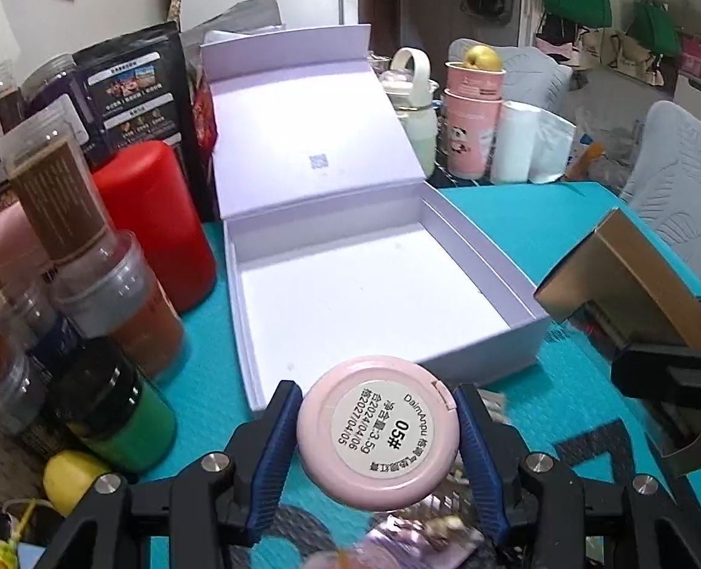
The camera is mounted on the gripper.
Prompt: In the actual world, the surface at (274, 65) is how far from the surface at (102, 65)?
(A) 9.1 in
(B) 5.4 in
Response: (A)

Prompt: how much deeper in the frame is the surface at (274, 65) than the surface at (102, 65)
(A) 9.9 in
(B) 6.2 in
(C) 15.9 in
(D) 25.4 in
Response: (B)

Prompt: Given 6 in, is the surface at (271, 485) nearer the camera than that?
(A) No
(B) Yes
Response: (B)

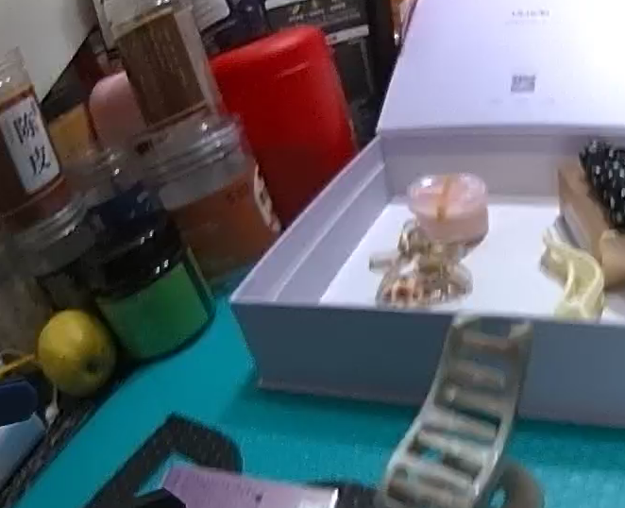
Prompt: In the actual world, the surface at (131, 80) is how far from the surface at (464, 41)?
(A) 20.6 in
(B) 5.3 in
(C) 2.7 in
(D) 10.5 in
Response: (D)

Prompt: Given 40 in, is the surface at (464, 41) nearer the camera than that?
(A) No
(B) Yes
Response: (B)

